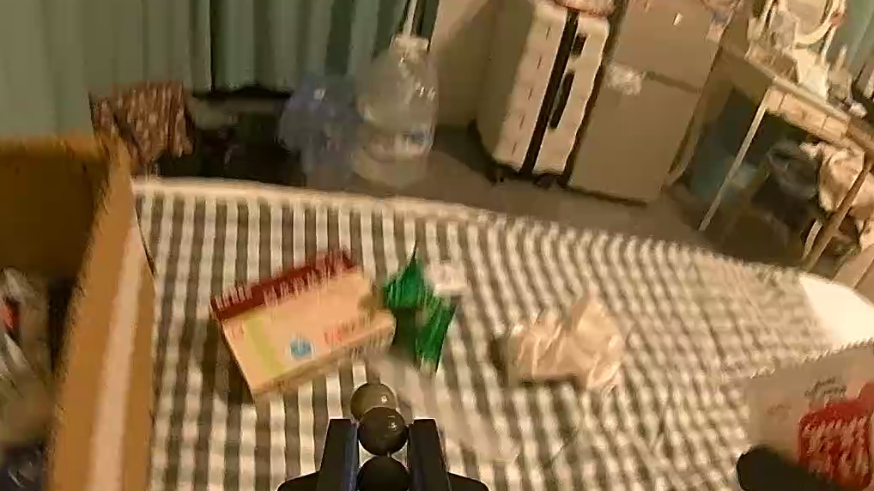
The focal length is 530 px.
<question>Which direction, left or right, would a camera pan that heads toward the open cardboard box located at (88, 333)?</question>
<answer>Left.</answer>
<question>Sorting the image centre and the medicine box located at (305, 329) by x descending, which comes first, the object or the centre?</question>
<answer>The centre.</answer>
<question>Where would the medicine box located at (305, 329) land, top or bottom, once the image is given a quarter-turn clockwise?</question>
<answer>Top.</answer>
